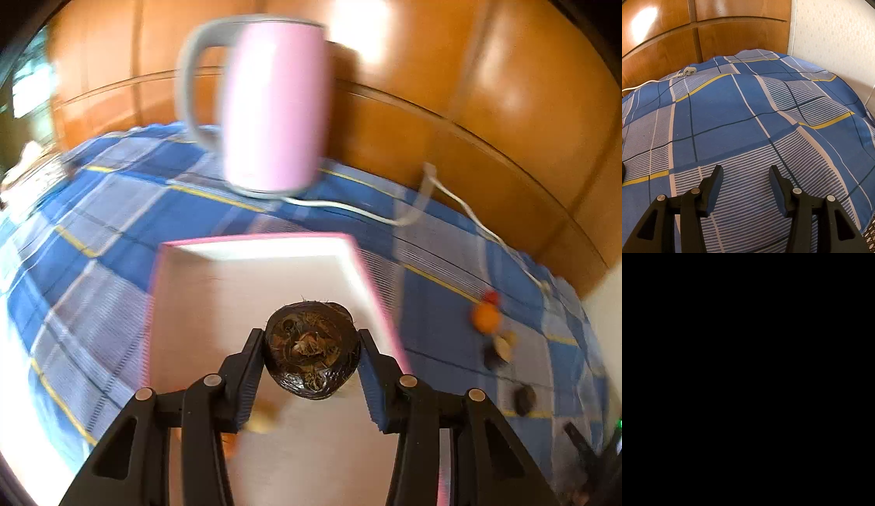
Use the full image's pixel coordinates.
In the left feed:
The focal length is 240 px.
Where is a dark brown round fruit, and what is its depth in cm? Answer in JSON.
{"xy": [311, 353], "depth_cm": 9.3}
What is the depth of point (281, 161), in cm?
26.8
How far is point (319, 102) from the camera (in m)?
0.230
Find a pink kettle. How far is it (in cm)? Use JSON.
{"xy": [272, 108], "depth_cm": 21.5}
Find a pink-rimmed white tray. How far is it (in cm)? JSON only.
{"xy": [252, 272], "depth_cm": 22.3}
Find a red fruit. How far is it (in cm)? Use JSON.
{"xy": [492, 297], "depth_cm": 25.7}
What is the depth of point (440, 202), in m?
0.397
